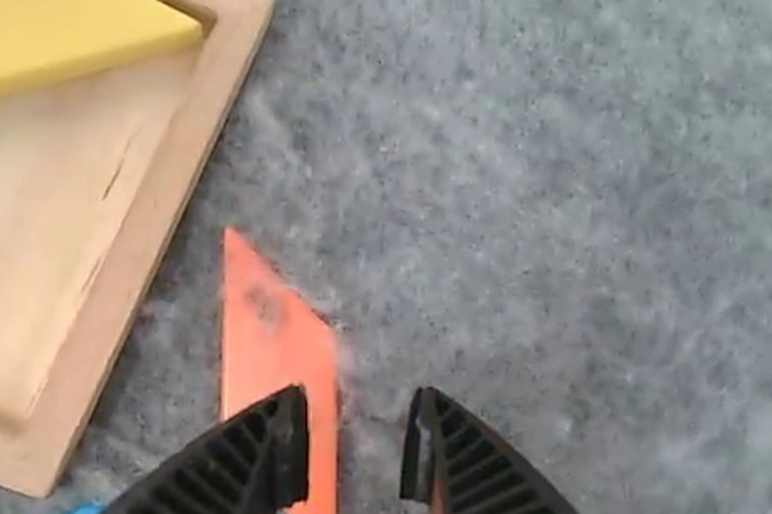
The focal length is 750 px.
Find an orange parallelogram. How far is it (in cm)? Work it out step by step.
Location: (274, 360)
Opposite edges: (221, 389), (339, 391)
Size in pixels = √((339 - 221)² + (391 - 389)²) = 118 px
Actual size ≈ 2.5 cm
Distance from the camera = focal length × actual size / size in pixels = 750 × 2.5 / 118 = 15.9 cm
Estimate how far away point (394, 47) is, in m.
0.19
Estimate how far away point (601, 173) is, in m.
0.19
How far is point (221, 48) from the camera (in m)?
0.17
